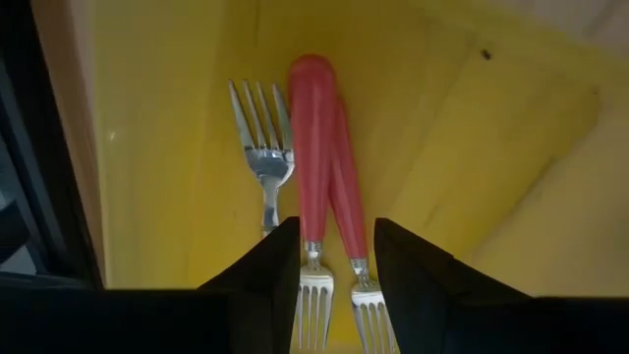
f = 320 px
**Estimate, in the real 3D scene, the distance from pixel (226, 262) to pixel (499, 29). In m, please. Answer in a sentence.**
Measured in 3D, the distance from pixel (226, 262) to pixel (499, 29) is 0.189 m.

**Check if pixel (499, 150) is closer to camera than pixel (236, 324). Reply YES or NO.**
NO

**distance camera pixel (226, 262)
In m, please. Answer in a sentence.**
Pixel (226, 262) is at a depth of 0.205 m.

